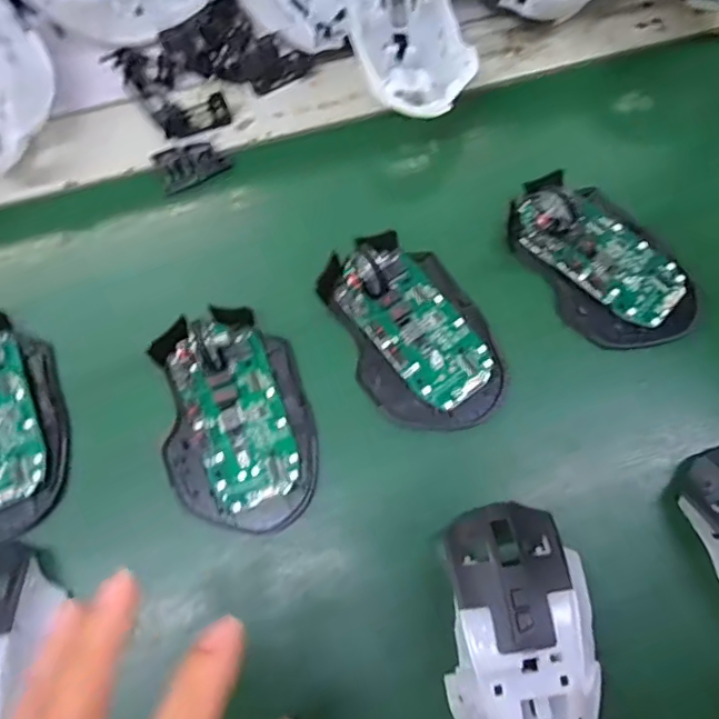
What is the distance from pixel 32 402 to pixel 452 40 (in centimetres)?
30.5

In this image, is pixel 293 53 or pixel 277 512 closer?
pixel 277 512

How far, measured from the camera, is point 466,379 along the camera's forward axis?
0.318 m

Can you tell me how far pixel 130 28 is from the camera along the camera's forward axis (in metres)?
0.386

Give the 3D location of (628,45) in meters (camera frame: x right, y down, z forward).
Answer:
(0.176, -0.205, 0.395)

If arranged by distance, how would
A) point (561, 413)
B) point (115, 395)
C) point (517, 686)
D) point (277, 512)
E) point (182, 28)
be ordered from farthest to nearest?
point (561, 413) > point (182, 28) > point (115, 395) > point (277, 512) > point (517, 686)

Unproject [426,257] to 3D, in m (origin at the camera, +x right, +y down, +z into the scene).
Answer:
(0.038, -0.058, 0.348)

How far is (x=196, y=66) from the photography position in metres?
0.384

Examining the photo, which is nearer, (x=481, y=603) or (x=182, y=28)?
(x=481, y=603)

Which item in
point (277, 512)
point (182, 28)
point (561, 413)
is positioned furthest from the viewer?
point (561, 413)

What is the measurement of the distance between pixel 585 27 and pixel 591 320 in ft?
0.679

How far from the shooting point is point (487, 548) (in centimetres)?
28.1

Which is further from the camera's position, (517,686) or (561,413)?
(561,413)

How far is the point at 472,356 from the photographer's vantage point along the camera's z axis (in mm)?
322

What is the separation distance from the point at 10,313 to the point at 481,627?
283 mm

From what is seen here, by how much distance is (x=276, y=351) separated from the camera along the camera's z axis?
331mm

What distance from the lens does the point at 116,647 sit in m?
0.184

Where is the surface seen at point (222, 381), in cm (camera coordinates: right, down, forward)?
(-6.9, 1.1, 32.1)

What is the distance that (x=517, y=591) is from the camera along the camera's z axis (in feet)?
0.867

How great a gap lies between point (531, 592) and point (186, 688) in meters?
0.153

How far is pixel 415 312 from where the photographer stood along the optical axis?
1.086ft

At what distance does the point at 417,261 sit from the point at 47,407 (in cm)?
20.8

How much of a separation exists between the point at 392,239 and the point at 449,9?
143 mm
